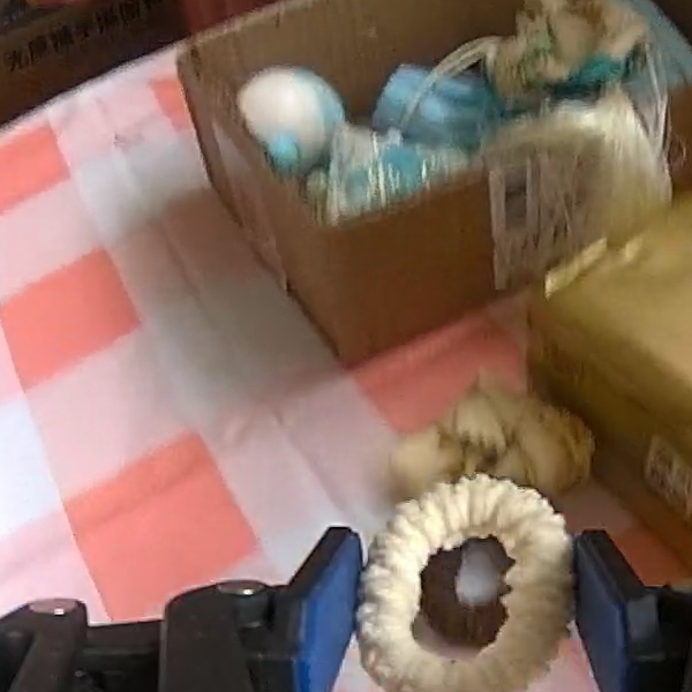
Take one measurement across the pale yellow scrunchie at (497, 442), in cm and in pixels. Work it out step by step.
Real span ≈ 6.0 cm
Edges: (397, 443), (592, 436)
Span in pixels = √((592 − 397)² + (443 − 436)²) = 195 px
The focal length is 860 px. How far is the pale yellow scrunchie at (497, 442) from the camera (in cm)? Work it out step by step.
Distance = focal length × real span ÷ span in pixels = 860 × 6.0 ÷ 195 = 26.5 cm
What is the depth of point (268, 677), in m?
0.099
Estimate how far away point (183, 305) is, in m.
0.324
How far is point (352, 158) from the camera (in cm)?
30.4
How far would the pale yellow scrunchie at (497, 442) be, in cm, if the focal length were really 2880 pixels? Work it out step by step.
Distance = focal length × real span ÷ span in pixels = 2880 × 6.0 ÷ 195 = 88.6 cm
